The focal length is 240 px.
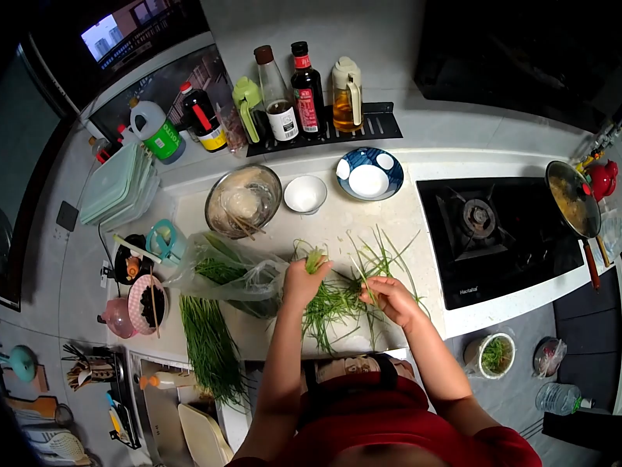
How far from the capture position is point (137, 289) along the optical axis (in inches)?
26.49

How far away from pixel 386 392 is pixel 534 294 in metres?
0.656

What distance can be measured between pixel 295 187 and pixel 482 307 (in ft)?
2.253

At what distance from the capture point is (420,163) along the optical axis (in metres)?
0.748

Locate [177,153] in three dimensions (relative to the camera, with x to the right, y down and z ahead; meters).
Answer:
(-0.504, -0.297, 0.762)

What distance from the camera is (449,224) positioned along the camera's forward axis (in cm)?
66.0

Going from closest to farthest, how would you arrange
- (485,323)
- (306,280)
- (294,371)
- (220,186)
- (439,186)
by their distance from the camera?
(294,371)
(306,280)
(485,323)
(439,186)
(220,186)

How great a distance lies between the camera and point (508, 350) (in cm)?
90.9

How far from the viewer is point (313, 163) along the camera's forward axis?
0.778 meters

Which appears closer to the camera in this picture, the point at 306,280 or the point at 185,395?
the point at 306,280

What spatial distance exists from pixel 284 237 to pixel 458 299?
1.833 feet

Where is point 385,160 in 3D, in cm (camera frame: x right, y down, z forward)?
(23.6, -23.6, 72.2)

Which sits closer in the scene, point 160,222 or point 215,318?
point 215,318

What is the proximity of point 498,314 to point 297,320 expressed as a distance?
62.5 centimetres

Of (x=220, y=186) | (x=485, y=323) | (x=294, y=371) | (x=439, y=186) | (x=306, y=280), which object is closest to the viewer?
(x=294, y=371)

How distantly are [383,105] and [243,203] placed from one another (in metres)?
0.519

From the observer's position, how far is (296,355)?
14.87 inches

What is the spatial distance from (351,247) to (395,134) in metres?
0.343

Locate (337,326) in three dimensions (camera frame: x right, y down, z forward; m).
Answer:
(0.069, 0.251, 0.608)

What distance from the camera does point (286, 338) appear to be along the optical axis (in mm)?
381

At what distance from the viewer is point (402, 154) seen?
73.7 cm

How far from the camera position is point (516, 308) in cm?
53.4
